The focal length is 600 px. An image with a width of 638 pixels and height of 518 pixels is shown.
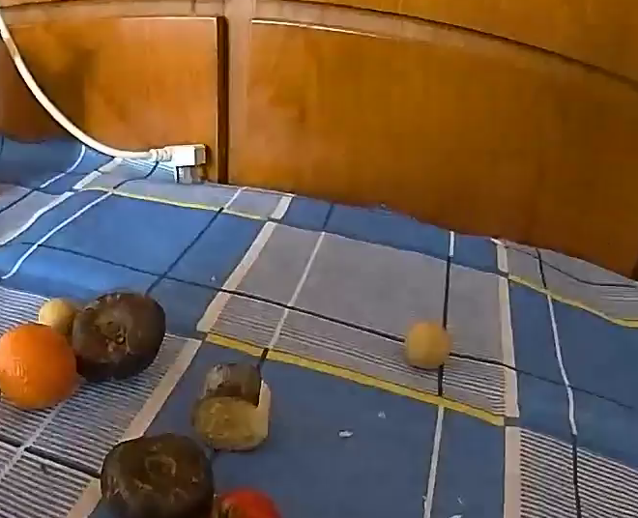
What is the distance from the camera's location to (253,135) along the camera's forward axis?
512 millimetres

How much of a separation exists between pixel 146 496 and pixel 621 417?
0.880ft

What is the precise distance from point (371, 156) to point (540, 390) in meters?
0.254

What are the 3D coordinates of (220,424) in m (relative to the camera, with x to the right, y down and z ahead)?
(-0.040, 0.068, 0.233)

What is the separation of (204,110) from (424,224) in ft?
0.684

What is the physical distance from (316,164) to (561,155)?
208 mm

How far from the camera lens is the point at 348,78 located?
47.5cm

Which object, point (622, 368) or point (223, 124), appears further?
point (223, 124)

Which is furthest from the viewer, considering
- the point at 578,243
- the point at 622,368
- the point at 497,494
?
the point at 578,243

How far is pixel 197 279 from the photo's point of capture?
1.171 feet

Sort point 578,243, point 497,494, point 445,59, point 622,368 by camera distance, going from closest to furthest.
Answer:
point 497,494
point 622,368
point 445,59
point 578,243

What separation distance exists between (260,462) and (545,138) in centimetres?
36.4

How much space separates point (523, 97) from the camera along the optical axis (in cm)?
45.3

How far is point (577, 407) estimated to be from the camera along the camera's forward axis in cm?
30.7

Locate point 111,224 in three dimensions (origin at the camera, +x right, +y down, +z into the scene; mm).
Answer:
(-144, -28, 406)

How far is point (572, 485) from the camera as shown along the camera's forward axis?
25.5cm

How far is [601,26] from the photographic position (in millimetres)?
411

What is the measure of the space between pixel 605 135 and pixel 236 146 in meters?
0.315

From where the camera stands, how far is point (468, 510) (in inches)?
9.15

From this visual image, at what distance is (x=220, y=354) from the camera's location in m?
0.298

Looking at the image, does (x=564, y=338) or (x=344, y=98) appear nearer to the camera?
(x=564, y=338)

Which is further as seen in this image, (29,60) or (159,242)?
(29,60)

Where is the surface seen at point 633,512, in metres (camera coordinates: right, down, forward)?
(0.163, 0.108, 0.247)
